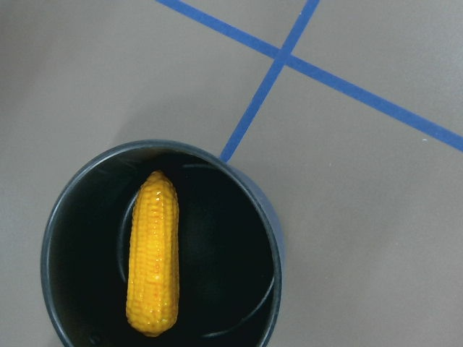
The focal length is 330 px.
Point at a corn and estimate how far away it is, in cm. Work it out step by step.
Position in the image: (152, 307)
Edge pixels: (129, 252), (177, 255)
Apparent size = √((177 - 129)² + (255 - 252)²) = 48 px
Physical size ≈ 4.0 cm
Distance from the camera = focal length · physical size / apparent size = 330 · 4.0 / 48 = 27.5 cm
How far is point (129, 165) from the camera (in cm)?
26.3
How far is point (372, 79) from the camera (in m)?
0.275
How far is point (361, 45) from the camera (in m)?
0.278
